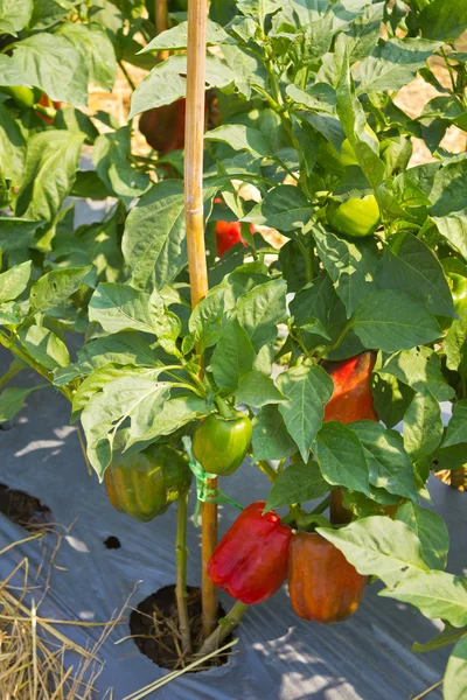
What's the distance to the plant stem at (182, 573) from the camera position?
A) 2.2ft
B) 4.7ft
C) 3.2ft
B
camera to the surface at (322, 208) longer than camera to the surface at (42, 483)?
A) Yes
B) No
B
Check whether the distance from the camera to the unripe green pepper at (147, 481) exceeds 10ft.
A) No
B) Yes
A
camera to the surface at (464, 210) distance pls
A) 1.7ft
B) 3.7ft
B
